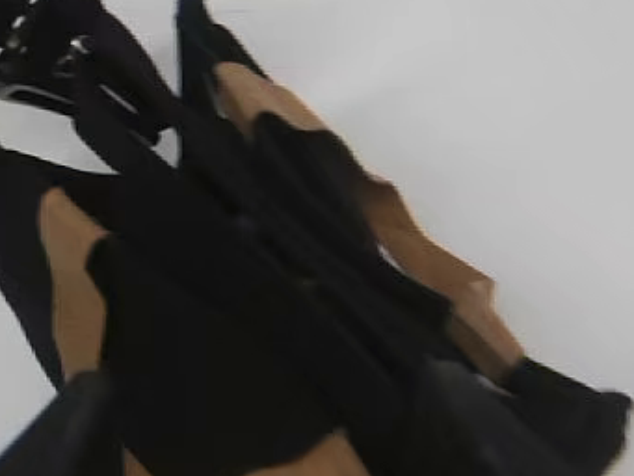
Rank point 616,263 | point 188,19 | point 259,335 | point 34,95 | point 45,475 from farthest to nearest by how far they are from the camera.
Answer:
point 616,263 > point 34,95 > point 188,19 > point 259,335 > point 45,475

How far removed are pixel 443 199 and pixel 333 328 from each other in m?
0.249

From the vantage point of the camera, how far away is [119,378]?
1.190 feet

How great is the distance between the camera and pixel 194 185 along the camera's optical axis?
1.022 ft

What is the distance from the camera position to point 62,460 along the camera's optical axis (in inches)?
3.58

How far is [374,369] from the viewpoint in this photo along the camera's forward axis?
0.953 feet

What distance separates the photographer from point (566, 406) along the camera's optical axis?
29.4 cm

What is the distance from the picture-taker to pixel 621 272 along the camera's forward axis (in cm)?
51.2

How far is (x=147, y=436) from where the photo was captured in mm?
380

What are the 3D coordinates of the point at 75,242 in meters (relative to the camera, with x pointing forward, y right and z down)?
(0.312, -0.084, 0.002)

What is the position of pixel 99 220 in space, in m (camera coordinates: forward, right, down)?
(0.316, -0.076, -0.006)

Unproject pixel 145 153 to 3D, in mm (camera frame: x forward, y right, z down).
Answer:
(314, -59, -29)

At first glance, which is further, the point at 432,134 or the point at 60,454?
the point at 432,134

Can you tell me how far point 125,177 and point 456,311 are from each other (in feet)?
0.403

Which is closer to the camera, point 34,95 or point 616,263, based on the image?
point 34,95

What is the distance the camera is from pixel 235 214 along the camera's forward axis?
313 millimetres

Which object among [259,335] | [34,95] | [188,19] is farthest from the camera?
[34,95]

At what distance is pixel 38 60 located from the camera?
16.30 inches

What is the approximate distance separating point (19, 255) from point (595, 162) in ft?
1.115

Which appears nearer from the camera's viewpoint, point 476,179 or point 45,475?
point 45,475

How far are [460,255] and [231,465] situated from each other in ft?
0.735

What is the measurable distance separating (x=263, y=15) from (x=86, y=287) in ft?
0.988

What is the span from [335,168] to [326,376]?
0.300 ft
